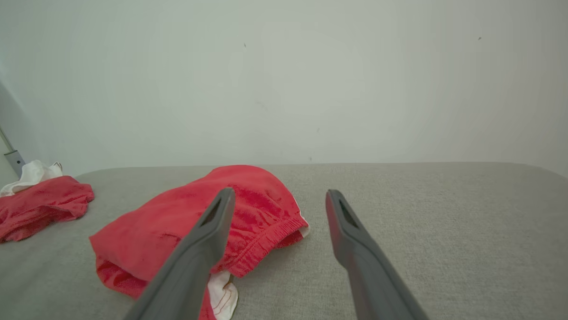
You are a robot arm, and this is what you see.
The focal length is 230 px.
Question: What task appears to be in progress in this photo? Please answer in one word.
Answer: Laundry

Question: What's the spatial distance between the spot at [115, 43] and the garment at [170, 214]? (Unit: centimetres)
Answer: 77.3 cm

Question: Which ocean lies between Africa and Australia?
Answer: The Indian Ocean

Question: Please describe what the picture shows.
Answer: Two dark gripper fingers extend over a grey surface on which crumpled red and white fabric lies, with a pale, plain wall behind.

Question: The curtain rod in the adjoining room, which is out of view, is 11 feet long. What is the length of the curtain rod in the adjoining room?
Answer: 11 feet

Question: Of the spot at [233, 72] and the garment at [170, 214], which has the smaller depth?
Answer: the garment at [170, 214]

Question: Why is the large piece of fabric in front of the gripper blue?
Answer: The large piece of fabric is red, not blue.

